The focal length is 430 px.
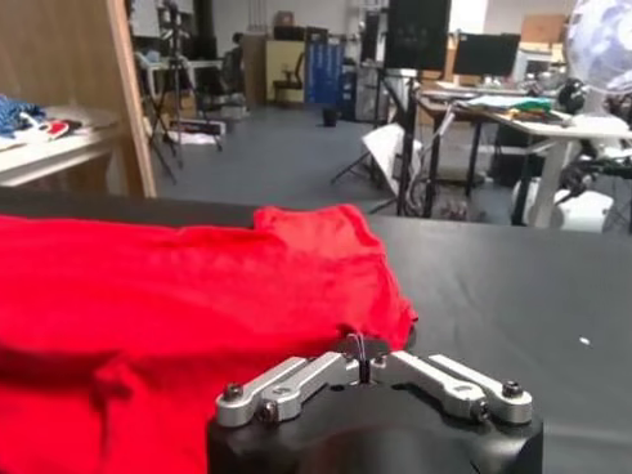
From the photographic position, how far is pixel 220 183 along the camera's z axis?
338.4 centimetres

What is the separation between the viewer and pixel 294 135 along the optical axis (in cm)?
510.7

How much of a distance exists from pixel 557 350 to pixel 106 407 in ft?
1.077

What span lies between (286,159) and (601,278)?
3.786 meters

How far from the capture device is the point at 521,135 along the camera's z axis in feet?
11.609

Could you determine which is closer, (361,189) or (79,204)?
(79,204)

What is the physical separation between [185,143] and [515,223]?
3.510 meters

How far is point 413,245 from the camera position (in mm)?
500

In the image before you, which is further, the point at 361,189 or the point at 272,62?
the point at 272,62

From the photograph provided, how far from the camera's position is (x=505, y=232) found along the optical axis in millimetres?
539

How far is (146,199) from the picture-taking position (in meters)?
0.632

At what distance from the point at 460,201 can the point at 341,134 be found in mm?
2536

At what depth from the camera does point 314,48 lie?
674.4 centimetres

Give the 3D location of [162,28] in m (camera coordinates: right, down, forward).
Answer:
(-1.710, -2.327, 4.852)

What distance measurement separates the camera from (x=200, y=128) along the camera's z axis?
4959mm

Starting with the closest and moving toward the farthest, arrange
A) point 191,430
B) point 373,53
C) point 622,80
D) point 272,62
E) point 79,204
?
point 191,430 → point 79,204 → point 622,80 → point 373,53 → point 272,62

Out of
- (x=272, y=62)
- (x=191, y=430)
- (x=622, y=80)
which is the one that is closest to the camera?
(x=191, y=430)

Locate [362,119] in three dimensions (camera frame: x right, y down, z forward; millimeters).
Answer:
(673, -1688, 6086)

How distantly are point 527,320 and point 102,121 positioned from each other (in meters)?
1.159

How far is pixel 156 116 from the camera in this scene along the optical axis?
4012mm

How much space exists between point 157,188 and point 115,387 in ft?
10.398

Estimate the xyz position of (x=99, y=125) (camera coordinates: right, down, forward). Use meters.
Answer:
(-0.558, -0.288, 1.126)

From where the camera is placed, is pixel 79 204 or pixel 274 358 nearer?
pixel 274 358
